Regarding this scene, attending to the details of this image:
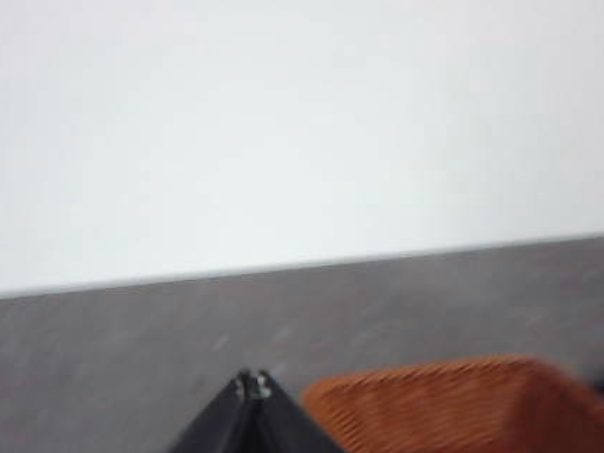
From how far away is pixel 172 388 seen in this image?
1.848ft

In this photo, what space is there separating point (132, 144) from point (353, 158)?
267mm

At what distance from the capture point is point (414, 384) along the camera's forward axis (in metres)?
0.470

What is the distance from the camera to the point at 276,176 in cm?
79.3

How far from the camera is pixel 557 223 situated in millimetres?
895

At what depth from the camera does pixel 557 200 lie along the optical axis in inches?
34.83

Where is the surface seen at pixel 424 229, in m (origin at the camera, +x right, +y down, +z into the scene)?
(0.159, 0.004, 0.858)

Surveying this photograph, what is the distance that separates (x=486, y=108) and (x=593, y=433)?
48.9 centimetres

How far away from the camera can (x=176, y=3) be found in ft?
2.329

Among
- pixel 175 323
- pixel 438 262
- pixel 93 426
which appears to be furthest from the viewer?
pixel 438 262

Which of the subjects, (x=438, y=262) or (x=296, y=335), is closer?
(x=296, y=335)

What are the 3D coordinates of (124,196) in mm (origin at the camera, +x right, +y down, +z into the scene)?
(-211, -36, 757)

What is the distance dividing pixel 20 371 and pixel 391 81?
20.55 inches

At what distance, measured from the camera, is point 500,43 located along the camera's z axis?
800mm

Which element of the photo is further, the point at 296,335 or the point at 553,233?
the point at 553,233

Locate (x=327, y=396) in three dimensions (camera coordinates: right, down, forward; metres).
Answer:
(0.018, 0.120, 0.449)

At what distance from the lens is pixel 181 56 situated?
727 mm

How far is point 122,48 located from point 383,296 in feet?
1.310

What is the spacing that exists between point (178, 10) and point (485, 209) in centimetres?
45.7

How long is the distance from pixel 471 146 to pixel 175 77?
37.4 cm

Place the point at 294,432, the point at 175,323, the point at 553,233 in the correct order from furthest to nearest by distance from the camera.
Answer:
the point at 553,233
the point at 175,323
the point at 294,432

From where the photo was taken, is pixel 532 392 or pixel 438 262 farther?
pixel 438 262

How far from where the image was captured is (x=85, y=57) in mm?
703
